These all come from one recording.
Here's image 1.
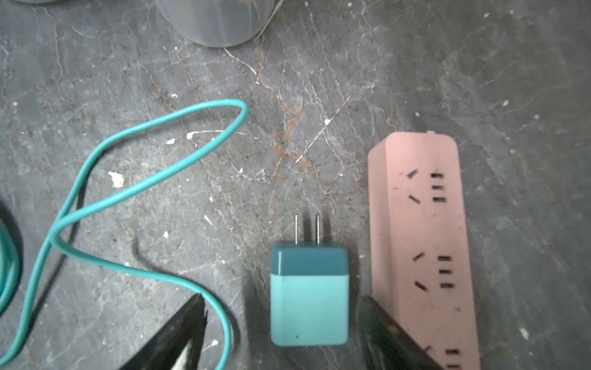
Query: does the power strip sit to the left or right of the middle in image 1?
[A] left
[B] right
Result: B
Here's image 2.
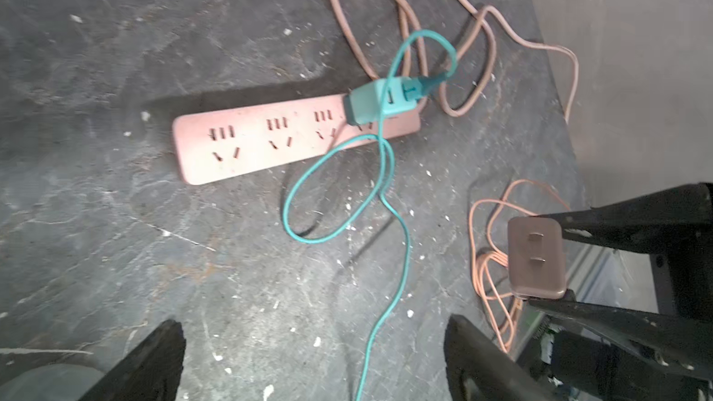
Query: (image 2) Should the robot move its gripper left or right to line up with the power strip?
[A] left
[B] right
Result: A
